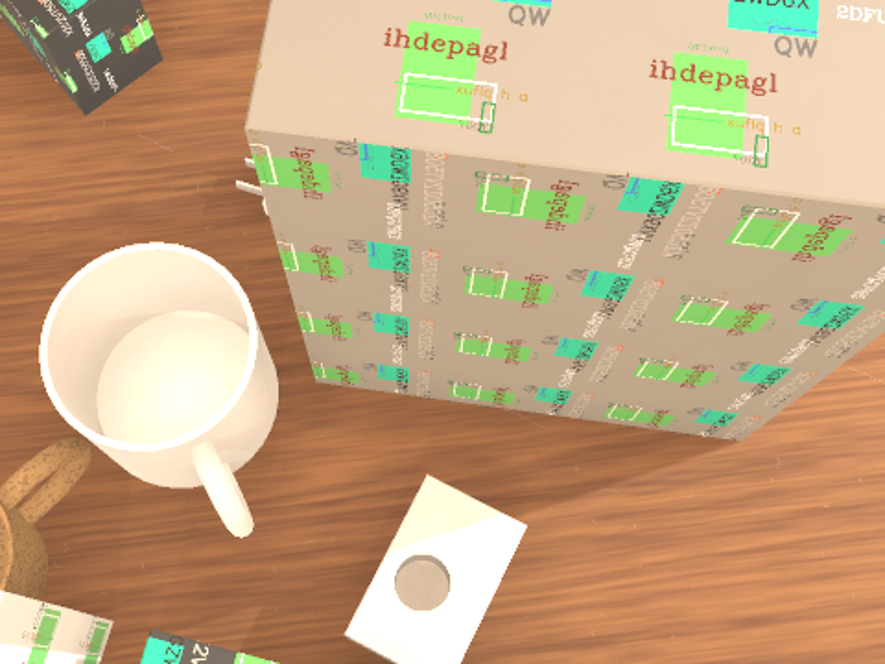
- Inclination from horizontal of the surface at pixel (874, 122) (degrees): 0°
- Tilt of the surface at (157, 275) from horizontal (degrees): 90°
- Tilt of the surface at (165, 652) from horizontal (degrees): 0°
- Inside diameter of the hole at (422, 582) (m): 0.024 meters
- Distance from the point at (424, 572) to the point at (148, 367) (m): 0.161 meters
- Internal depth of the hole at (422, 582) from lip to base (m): 0.024 meters
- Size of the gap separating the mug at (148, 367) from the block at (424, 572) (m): 0.054 meters
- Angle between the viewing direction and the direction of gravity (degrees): 18°
